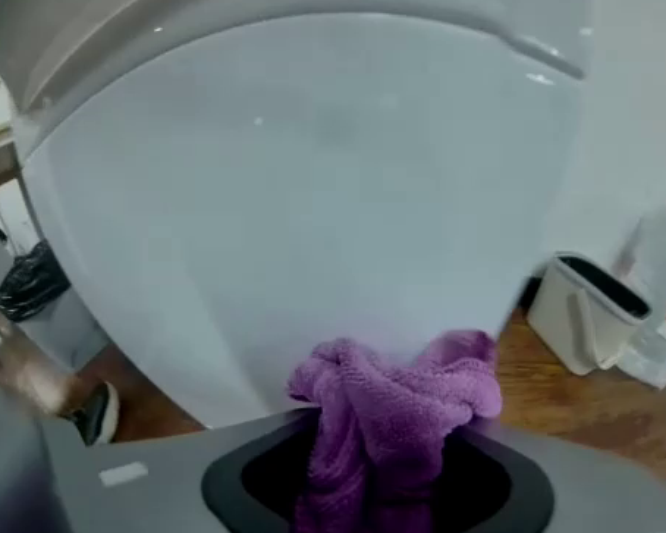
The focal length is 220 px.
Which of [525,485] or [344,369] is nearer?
[525,485]

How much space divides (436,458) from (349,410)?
0.041 m

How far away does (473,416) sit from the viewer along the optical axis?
6.5cm

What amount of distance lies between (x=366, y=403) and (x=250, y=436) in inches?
1.82

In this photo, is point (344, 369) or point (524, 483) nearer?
point (524, 483)

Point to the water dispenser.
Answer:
(326, 169)

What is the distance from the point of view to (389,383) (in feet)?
0.247

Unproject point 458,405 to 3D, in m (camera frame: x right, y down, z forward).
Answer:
(0.047, 0.054, 0.065)

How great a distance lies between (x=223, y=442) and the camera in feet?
0.206

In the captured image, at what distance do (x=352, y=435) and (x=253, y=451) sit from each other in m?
0.038

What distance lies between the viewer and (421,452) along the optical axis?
0.060 metres

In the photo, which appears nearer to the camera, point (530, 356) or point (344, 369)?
point (344, 369)

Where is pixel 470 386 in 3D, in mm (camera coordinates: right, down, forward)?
(54, 47, 68)

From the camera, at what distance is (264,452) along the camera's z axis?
0.060 m

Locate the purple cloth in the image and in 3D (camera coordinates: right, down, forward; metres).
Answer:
[392,394], at (0.021, 0.048, 0.072)

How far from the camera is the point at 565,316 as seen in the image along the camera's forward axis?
31.4 cm

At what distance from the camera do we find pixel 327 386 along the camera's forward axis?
8.6 centimetres

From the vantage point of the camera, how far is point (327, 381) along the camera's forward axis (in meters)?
0.087

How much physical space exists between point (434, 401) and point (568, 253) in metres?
0.650
